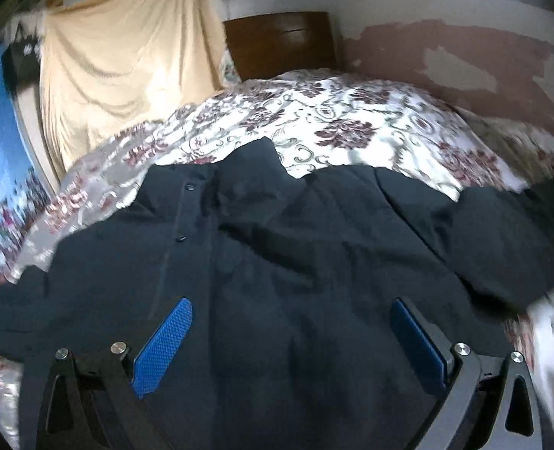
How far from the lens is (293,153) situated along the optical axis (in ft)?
1.510

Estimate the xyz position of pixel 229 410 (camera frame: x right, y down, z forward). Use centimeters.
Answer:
(-3.0, 10.9, 10.4)

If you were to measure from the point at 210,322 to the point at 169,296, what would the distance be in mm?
44

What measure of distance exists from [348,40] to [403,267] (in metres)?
1.595

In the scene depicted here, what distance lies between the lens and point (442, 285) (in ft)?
0.456

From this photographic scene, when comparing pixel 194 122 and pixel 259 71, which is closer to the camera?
pixel 194 122

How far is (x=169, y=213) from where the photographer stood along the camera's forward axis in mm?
273

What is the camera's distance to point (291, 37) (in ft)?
3.806

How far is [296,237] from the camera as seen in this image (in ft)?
0.653

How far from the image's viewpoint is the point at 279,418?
9.7 centimetres

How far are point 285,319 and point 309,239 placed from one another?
7.2 centimetres

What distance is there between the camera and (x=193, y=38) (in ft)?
3.158

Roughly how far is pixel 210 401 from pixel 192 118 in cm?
89.4

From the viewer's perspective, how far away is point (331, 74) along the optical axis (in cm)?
112.8

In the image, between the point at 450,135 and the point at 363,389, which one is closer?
the point at 363,389

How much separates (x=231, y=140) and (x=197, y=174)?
9.25 inches

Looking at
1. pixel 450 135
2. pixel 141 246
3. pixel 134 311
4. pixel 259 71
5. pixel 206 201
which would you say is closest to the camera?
pixel 134 311

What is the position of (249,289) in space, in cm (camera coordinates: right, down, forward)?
(-2.1, 4.8, 17.0)

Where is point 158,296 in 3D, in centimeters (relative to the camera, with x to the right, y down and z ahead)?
(-9.9, 5.8, 17.1)

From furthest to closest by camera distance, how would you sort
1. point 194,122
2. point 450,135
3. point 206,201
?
1. point 194,122
2. point 450,135
3. point 206,201

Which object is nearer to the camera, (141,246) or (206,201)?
(141,246)

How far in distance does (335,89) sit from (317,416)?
3.211 feet

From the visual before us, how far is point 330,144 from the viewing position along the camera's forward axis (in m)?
0.469
